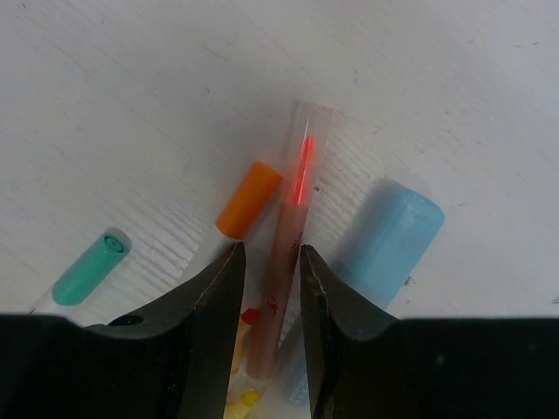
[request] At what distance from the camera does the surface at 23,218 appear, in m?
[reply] ~0.148m
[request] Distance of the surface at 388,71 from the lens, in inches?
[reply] ~5.6in
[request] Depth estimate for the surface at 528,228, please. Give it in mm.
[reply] ~157mm
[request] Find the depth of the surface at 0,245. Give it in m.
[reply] ~0.149m
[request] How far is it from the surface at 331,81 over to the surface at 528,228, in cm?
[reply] ~10.5cm
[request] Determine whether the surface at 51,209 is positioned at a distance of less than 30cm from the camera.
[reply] yes
